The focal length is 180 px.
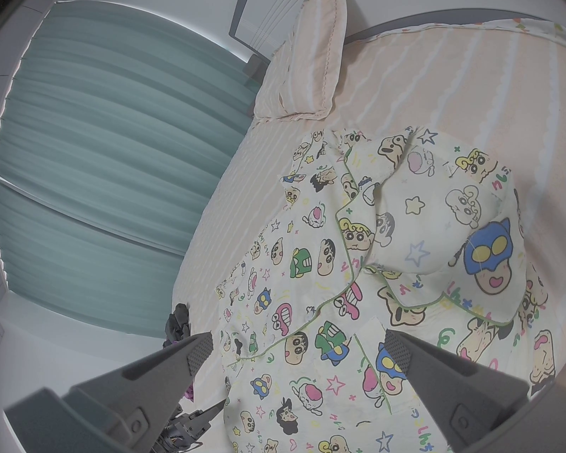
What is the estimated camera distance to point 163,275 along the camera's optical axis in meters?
1.721

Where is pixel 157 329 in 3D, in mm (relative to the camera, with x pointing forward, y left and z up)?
(2012, 1759, -1373)

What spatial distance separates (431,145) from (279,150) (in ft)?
1.412

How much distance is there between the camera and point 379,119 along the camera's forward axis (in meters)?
0.267

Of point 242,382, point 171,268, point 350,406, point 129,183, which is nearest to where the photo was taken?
point 350,406

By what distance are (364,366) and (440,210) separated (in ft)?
0.587

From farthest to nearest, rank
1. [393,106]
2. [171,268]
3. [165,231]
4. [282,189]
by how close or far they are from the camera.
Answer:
[171,268] > [165,231] > [282,189] > [393,106]

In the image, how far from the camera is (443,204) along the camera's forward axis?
5.68 inches

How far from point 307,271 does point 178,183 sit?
1521 mm

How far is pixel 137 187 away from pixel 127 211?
24.2 cm

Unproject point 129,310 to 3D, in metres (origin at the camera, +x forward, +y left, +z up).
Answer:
(1.724, 1.921, -0.976)

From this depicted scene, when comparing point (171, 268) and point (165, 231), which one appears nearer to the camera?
point (165, 231)

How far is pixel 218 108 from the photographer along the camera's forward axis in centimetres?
128.6

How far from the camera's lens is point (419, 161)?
18.1 cm

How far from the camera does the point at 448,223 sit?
0.133m

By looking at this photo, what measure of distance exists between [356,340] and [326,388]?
3.05 inches

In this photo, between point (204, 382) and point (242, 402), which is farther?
point (204, 382)

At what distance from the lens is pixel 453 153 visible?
15.1 centimetres

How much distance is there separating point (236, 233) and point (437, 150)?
539 millimetres

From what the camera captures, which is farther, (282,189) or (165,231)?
(165,231)

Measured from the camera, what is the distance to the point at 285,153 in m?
0.498

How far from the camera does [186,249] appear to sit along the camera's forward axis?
1.686 meters

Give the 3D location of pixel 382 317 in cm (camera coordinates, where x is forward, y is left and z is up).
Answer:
(14.9, -9.6, -8.6)
